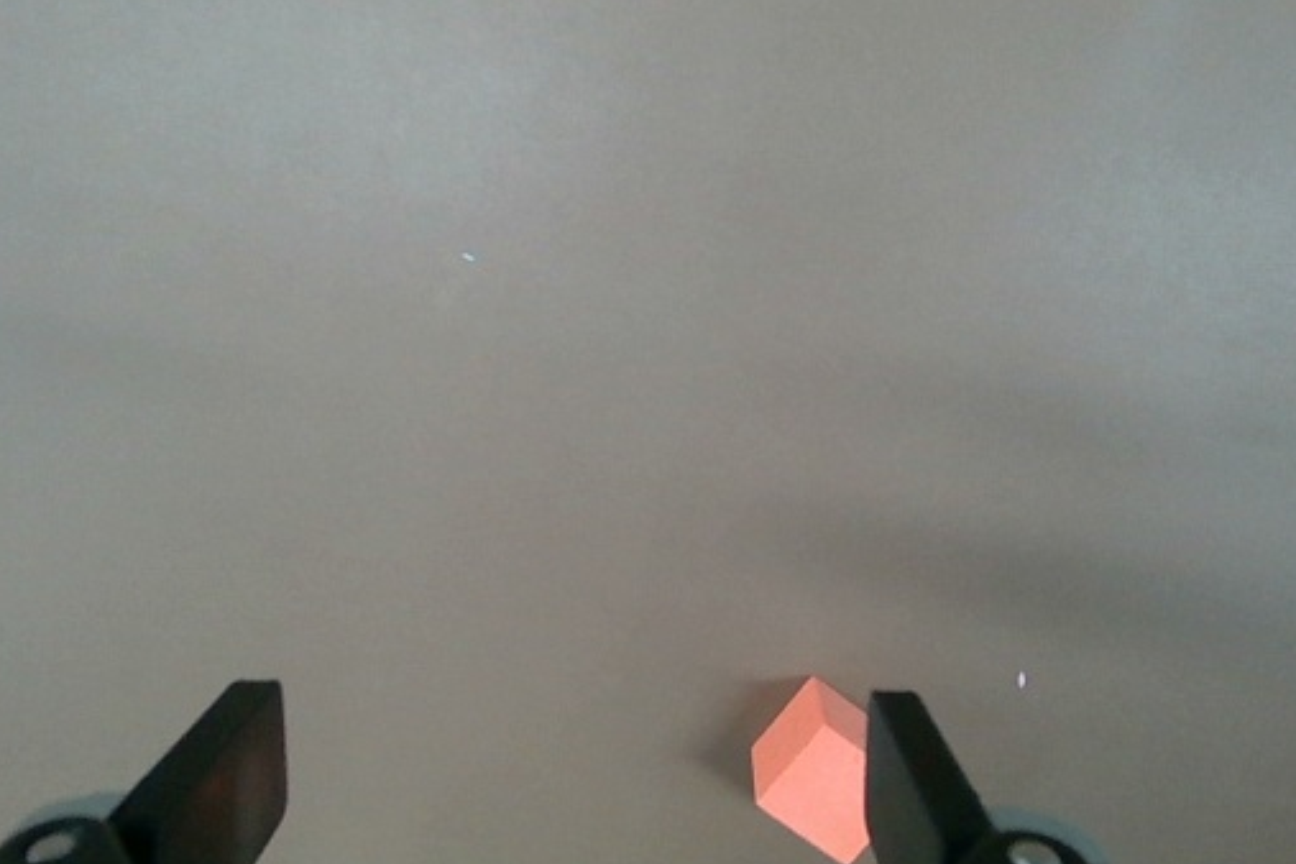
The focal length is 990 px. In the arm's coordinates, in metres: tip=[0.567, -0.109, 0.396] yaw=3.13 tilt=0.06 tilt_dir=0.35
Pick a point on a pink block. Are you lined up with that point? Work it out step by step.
Pink block: pixel (811, 752)
Where the gripper would land: (665, 397)
Error right in the image ≈ 0.077 m
Error up in the image ≈ -0.184 m
Image right, in the arm's axes = (cos(yaw), sin(yaw)) = (cos(3.13), sin(3.13)) = (-1.000, 0.012)
Image up, in the arm's axes = (-sin(yaw), cos(yaw)) = (-0.012, -1.000)
Move = error right × image right + error up × image up = 0.077 × (-1.000, 0.012) + (-0.184) × (-0.012, -1.000) = (-0.075, 0.185) m
Target = tip + move = (0.567, -0.109) + (-0.075, 0.185) = (0.492, 0.076) m
Distance to move = √((-0.075)² + 0.185²) = 0.200 m
Lined up (within 0.02 m)? 0.200 ≥ 0.02, so no
